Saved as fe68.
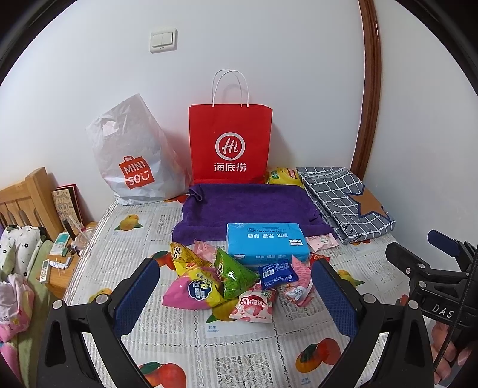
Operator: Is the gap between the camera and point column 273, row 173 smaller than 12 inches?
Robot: no
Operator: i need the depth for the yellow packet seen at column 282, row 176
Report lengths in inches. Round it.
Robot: 24
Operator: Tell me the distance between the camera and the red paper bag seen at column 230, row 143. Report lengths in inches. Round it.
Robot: 19
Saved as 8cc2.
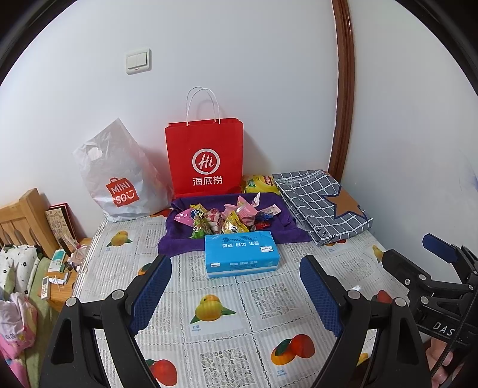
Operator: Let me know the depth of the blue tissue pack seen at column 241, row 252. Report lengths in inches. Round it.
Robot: 14
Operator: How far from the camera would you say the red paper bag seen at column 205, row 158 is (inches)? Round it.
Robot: 21
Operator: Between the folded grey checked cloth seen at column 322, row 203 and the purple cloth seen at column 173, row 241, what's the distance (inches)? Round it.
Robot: 19
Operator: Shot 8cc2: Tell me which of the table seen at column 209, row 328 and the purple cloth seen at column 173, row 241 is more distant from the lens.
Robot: purple cloth
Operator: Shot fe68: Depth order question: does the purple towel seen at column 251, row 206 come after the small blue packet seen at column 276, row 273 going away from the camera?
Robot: yes
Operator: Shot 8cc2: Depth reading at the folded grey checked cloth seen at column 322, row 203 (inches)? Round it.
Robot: 23
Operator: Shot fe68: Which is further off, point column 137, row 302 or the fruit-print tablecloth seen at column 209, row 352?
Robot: fruit-print tablecloth seen at column 209, row 352
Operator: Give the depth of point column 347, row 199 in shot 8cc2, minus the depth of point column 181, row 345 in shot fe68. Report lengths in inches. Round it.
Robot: 14
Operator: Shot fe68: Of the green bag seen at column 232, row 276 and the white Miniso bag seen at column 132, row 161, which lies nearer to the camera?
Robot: green bag
